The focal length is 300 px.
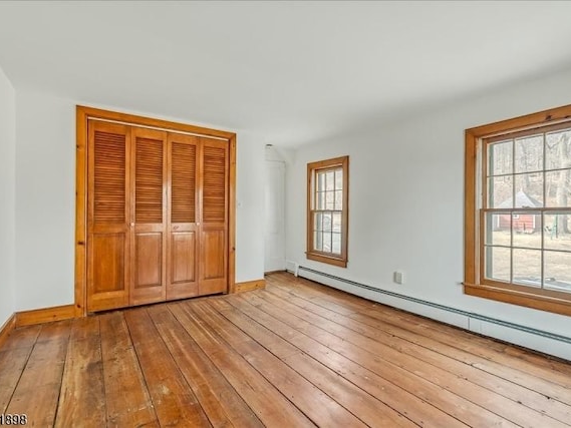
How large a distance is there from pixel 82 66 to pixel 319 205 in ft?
12.0

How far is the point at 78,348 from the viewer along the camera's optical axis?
2.60 meters

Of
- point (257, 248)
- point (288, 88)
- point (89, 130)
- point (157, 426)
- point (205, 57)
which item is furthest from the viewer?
point (257, 248)

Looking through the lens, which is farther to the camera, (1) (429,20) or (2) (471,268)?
(2) (471,268)

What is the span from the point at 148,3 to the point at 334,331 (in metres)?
2.92

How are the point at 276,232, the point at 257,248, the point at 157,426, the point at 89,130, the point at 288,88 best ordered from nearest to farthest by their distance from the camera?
the point at 157,426 < the point at 288,88 < the point at 89,130 < the point at 257,248 < the point at 276,232

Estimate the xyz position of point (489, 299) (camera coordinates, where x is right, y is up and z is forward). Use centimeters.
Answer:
(193, -81, 283)

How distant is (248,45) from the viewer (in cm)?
213

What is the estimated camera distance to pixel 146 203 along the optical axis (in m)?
3.70

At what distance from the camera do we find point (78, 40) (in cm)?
212

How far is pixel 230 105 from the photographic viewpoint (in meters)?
3.37

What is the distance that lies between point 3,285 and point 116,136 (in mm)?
1789

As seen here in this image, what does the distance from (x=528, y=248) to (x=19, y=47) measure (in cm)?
434

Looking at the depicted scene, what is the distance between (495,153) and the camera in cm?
290

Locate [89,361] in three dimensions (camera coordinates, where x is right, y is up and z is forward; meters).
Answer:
(-1.49, -1.13, 2.38)

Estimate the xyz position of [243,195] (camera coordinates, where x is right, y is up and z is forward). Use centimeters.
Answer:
(-61, 26, 444)

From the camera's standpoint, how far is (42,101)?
316 cm

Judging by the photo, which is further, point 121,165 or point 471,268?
point 121,165

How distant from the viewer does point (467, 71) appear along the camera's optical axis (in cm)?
244

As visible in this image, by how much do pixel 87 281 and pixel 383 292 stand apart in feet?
11.4

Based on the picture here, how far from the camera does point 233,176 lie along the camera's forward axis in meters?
4.32

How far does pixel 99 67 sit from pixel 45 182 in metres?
1.43

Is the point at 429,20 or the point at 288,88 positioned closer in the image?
the point at 429,20
